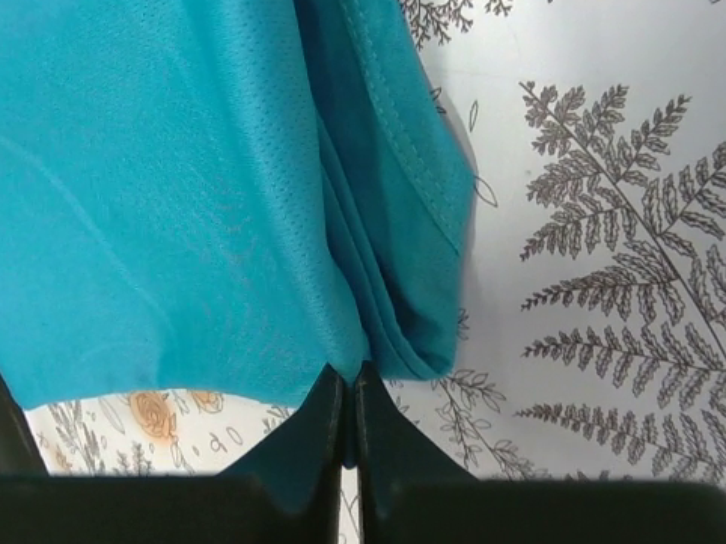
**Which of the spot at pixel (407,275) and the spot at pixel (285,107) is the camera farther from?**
The spot at pixel (407,275).

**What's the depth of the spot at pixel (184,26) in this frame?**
14.6 centimetres.

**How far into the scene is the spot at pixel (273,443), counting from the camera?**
9.1 centimetres.

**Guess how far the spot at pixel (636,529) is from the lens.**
3.1 centimetres.

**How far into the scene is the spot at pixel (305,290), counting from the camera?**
14.4 centimetres.

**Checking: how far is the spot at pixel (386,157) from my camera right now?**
15.1 centimetres.

